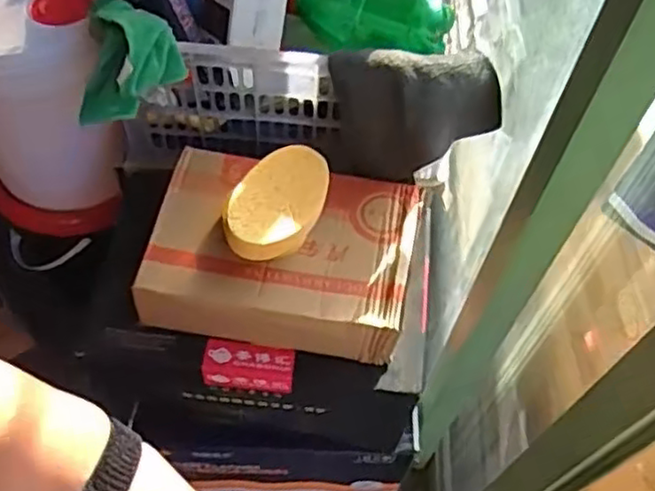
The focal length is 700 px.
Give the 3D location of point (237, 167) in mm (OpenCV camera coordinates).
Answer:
(-106, -92, 825)

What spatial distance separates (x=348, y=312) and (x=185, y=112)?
34.1 centimetres

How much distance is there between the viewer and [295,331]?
773 millimetres

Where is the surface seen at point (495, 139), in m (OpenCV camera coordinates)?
(0.219, -0.138, 0.909)

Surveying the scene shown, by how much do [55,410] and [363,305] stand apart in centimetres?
44.6

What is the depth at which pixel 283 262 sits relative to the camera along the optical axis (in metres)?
0.778

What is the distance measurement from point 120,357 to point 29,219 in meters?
0.445

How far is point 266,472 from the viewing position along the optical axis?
1.083 meters

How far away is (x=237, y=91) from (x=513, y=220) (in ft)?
1.264

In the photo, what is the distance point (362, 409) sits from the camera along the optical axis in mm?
852

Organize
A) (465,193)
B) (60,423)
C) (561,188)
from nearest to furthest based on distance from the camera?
(60,423) → (561,188) → (465,193)

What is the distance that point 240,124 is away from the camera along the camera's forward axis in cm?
87.8

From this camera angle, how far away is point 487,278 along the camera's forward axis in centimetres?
71.4

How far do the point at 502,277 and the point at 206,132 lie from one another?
431 mm

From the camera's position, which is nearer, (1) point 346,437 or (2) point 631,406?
(2) point 631,406

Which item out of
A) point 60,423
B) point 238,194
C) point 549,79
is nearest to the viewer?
point 60,423

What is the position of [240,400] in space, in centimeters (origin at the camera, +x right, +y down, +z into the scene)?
(-10.8, 19.2, 86.4)

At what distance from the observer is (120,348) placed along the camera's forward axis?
81.2 centimetres

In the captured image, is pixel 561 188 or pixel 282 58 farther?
pixel 282 58

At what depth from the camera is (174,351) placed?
0.814 meters

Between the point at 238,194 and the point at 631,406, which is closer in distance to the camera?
the point at 631,406

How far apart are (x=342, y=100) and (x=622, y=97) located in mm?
387

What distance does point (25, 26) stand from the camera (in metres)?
0.876
